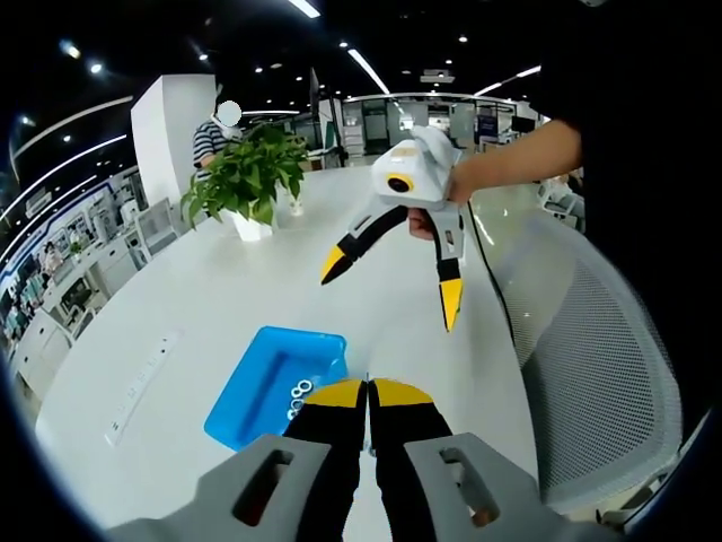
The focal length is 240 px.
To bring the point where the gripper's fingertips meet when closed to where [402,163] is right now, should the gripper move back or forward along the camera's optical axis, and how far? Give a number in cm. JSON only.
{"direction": "forward", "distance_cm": 8.7}

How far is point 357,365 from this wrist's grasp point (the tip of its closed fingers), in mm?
191

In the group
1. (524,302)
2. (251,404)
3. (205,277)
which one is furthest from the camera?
(205,277)

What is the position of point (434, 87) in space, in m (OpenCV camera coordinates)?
(1.739, -4.594, 4.456)

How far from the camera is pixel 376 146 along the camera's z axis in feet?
18.891

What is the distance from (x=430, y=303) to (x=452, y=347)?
0.096 m

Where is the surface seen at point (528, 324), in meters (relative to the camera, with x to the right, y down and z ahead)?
(0.253, 0.082, 0.300)

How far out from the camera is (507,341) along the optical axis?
0.288m

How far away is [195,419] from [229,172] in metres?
0.568

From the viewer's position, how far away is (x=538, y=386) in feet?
0.734

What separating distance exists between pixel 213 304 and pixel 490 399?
51.9 centimetres

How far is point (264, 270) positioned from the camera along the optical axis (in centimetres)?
52.6

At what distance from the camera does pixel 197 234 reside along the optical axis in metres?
0.865

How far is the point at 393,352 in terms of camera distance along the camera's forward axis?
0.306 metres

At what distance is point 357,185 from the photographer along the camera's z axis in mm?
1115

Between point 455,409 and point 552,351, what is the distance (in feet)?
0.507

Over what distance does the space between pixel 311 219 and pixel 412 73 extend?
18.154 ft

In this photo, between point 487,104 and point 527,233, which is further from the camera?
point 487,104

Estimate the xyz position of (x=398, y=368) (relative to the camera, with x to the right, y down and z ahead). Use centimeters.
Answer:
(4.3, 12.3, 28.3)

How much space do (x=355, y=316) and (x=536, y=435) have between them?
320mm

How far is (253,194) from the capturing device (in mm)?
563

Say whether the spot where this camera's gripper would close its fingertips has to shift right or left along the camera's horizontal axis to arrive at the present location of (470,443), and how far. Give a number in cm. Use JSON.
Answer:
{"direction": "right", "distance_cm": 2.7}

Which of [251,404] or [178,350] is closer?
[251,404]

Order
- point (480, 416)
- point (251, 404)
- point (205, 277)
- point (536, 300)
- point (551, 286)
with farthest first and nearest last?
point (205, 277) → point (536, 300) → point (551, 286) → point (251, 404) → point (480, 416)

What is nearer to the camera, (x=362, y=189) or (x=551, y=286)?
(x=551, y=286)

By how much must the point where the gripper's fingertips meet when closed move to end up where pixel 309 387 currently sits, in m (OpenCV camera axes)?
(-0.072, 0.084, 0.147)

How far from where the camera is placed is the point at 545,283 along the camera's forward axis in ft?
0.956
